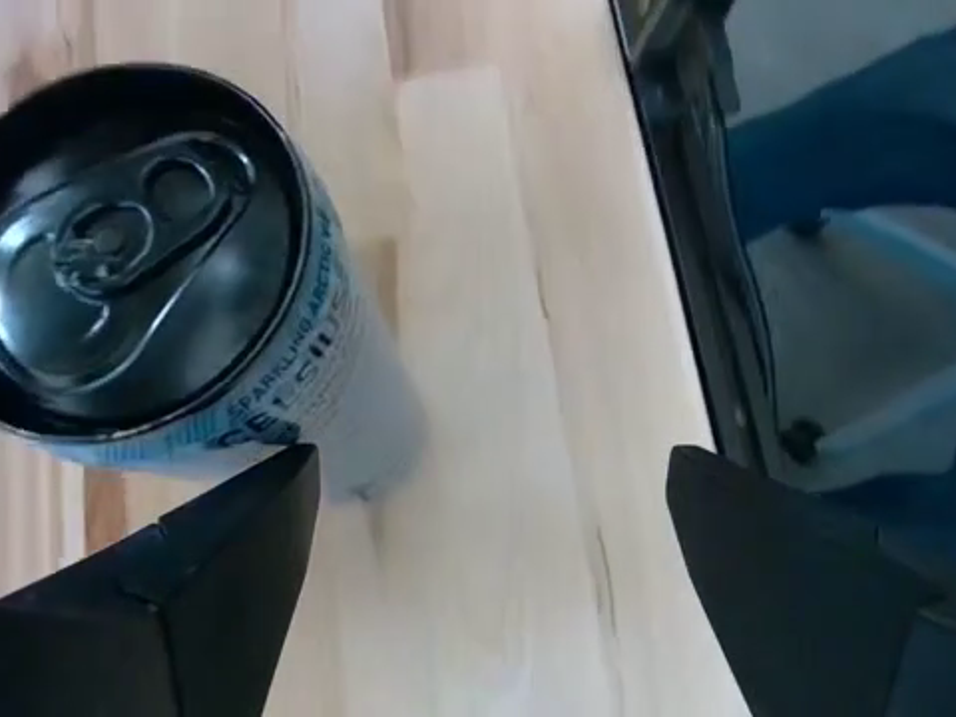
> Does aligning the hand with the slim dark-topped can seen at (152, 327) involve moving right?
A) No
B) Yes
A
